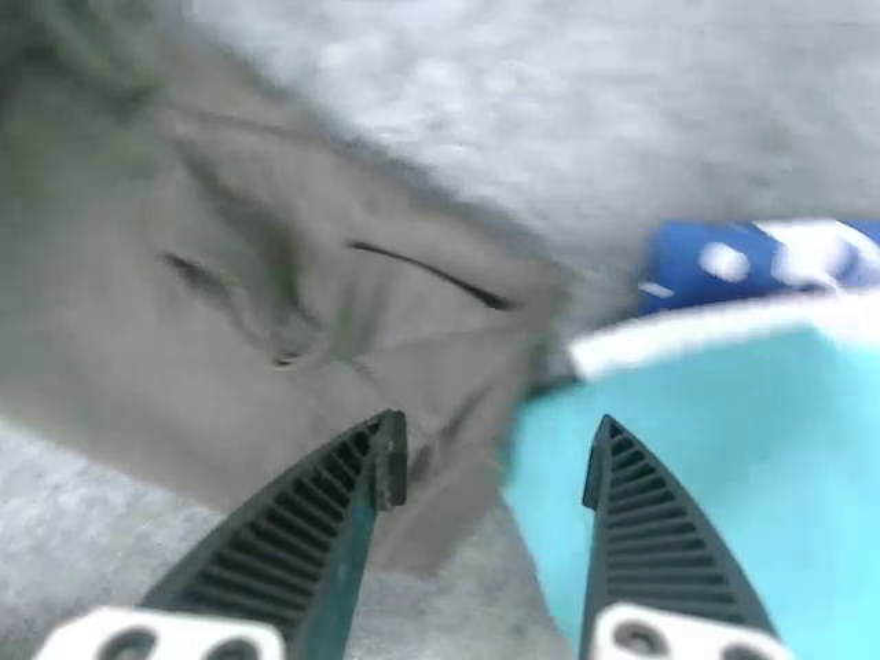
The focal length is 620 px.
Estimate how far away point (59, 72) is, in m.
0.192
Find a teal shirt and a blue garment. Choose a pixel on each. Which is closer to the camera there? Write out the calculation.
Teal shirt: at (688, 455), depth ~ 18.2 cm
Blue garment: at (770, 263), depth ~ 20.6 cm
Comparison: 18.2 < 20.6
Closer to the camera: teal shirt
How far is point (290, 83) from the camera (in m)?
0.200
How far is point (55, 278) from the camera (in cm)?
20.7
